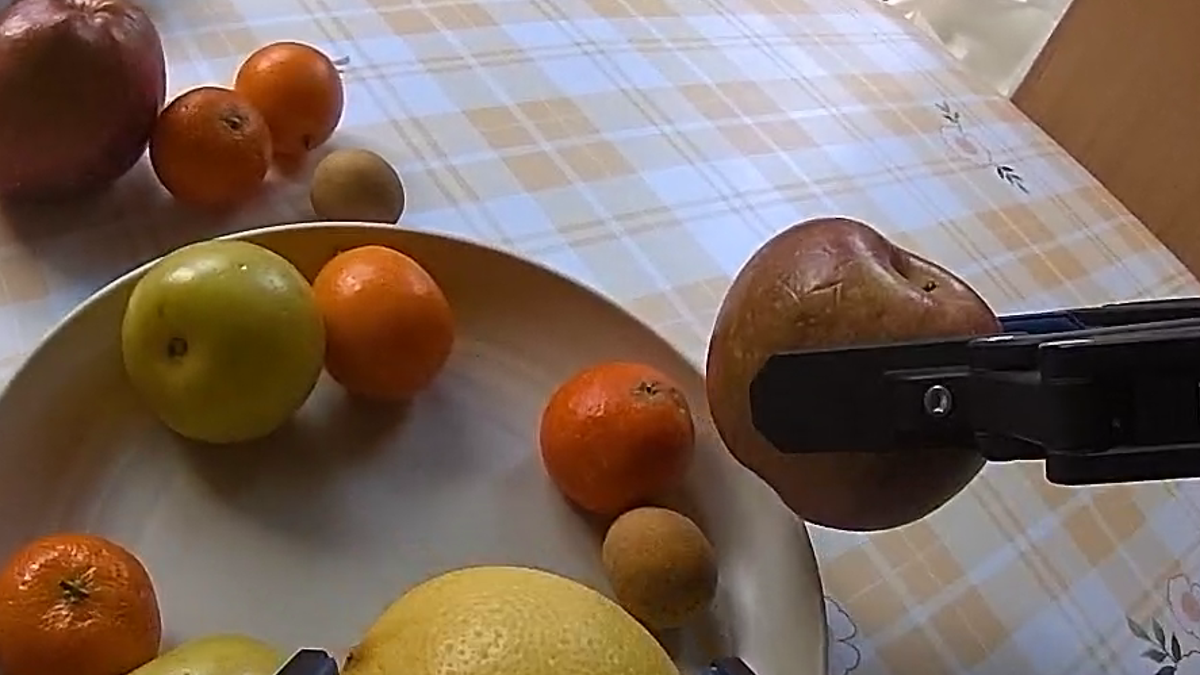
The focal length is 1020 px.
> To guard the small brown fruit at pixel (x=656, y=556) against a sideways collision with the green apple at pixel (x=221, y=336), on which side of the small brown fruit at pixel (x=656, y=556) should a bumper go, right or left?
Left
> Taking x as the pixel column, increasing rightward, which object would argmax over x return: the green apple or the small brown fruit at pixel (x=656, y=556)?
The small brown fruit
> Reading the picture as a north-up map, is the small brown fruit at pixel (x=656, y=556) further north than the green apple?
No
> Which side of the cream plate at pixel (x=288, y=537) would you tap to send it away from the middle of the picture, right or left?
Right
